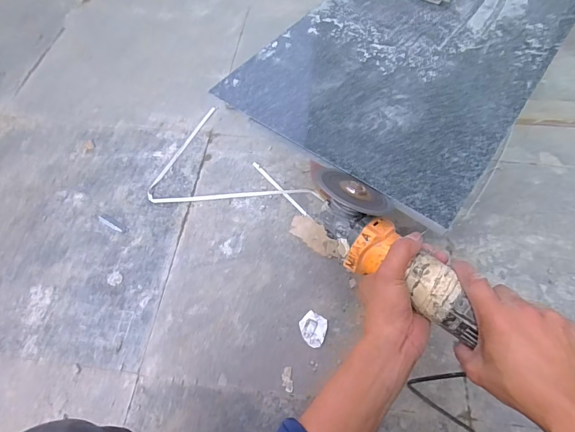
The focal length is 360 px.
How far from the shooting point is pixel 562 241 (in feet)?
2.697

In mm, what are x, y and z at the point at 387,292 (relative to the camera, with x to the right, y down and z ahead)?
(104, 79, 376)

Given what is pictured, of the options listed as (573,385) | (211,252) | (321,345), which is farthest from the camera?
(211,252)

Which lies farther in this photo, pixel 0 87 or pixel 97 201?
pixel 0 87

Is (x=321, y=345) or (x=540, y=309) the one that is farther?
(x=321, y=345)

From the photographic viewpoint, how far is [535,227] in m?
0.842

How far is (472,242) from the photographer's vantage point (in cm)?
81.5

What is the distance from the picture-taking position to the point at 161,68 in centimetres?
114.1

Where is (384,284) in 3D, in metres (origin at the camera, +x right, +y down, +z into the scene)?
(0.102, 0.072, 0.379)

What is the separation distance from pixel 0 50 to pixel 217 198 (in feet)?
3.084

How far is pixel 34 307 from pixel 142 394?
1.000 feet

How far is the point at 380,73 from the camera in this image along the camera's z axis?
57.8cm

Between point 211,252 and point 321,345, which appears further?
point 211,252

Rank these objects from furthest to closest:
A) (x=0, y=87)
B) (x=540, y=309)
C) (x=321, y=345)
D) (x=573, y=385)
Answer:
(x=0, y=87), (x=321, y=345), (x=540, y=309), (x=573, y=385)

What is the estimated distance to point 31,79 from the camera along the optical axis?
1121 mm

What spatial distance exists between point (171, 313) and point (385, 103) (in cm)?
56.5

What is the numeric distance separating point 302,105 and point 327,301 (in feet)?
1.313

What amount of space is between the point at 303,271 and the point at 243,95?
1.281 ft

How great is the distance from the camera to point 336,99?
0.544m

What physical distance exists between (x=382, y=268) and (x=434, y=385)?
410 millimetres

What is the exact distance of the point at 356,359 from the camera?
1.198 ft

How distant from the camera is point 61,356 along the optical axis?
2.282 ft

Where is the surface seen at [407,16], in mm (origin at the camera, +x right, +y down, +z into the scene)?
(219, -364, 658)
